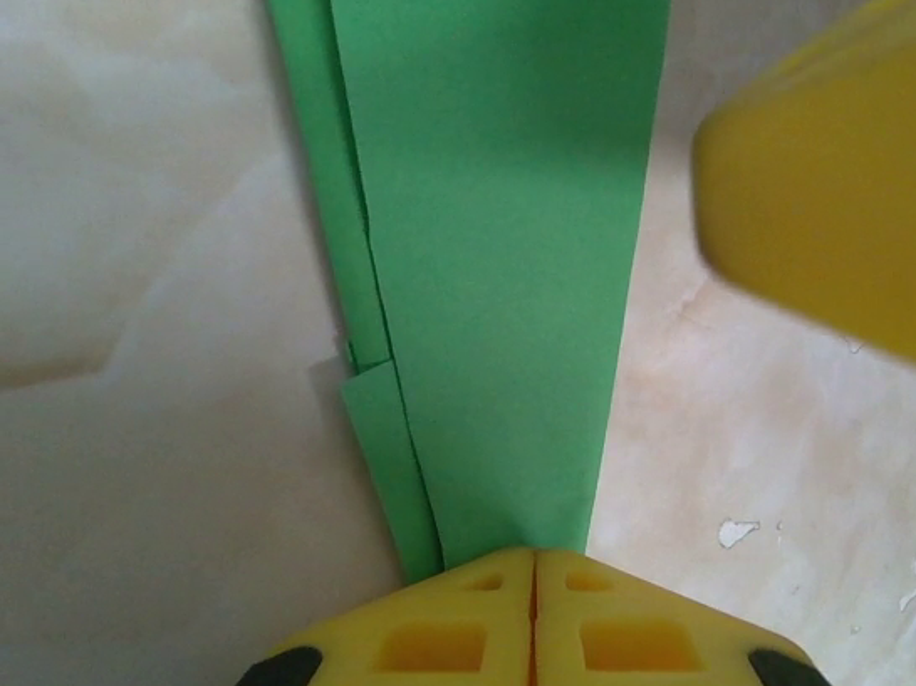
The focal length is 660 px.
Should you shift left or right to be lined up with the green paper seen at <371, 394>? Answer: left
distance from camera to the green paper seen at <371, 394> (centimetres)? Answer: Approximately 7.7 cm.
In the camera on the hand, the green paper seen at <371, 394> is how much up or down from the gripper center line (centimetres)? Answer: 3.2 cm up in the tool frame.
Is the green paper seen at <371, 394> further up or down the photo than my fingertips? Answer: The green paper seen at <371, 394> is further up in the photo.
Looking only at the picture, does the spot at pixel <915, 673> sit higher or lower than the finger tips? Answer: The spot at pixel <915, 673> is lower in the picture.
